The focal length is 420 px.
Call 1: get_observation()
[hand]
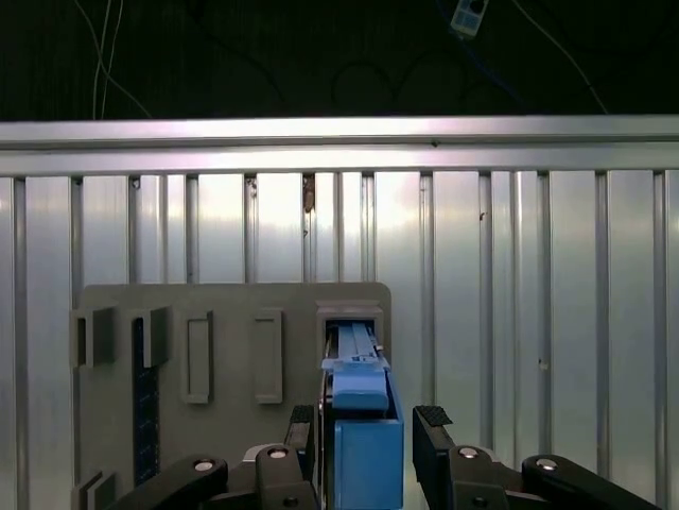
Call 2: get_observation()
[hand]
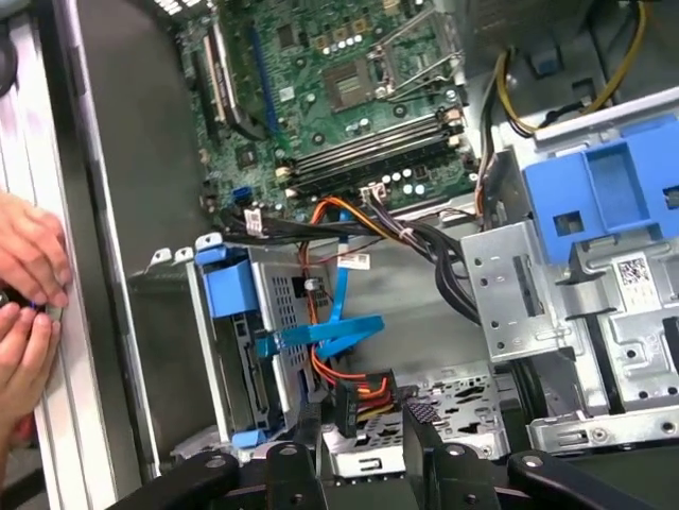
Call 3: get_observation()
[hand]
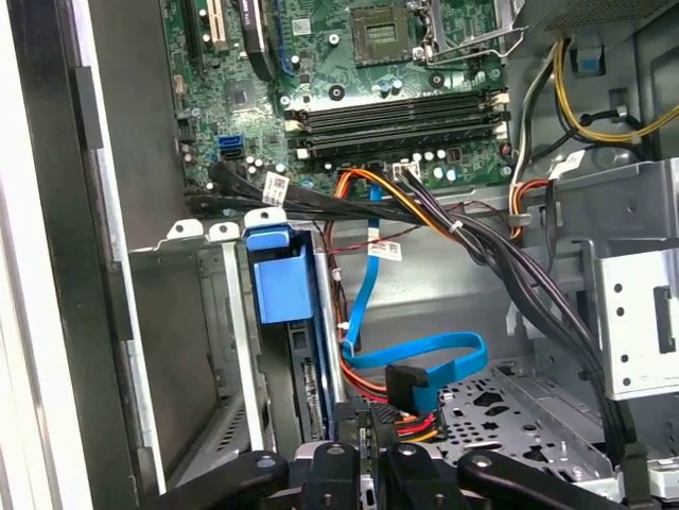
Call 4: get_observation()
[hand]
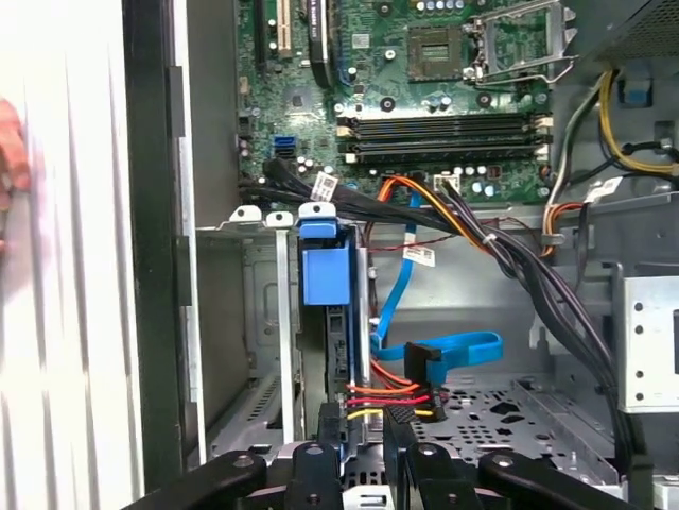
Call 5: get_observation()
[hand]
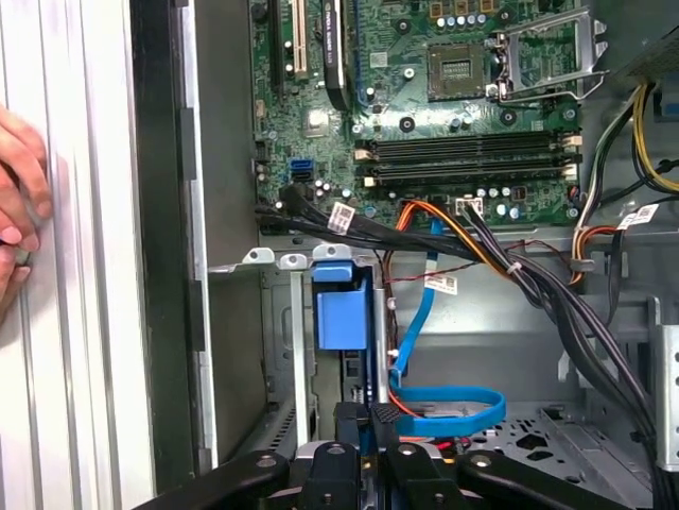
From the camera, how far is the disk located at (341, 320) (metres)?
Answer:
0.191 meters.
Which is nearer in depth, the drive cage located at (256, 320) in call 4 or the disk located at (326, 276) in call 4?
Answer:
The disk.
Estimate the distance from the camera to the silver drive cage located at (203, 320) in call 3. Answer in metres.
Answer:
0.323 meters.
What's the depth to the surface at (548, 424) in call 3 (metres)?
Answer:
0.241 meters.
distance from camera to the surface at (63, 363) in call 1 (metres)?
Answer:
0.285 meters.
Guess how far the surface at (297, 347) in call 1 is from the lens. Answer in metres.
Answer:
0.274 meters.
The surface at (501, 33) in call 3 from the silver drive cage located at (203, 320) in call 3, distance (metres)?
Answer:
0.300 meters.
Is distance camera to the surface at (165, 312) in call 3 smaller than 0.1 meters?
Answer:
No.
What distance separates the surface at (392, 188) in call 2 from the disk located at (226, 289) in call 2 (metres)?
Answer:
0.177 meters.
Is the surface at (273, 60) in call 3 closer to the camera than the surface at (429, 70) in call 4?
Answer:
Yes.
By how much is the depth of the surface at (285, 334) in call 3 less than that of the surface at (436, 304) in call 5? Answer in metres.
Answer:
0.159 meters.
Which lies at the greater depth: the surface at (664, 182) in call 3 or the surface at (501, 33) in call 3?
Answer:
The surface at (501, 33) in call 3.
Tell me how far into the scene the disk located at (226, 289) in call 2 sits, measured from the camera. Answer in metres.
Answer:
0.243 meters.
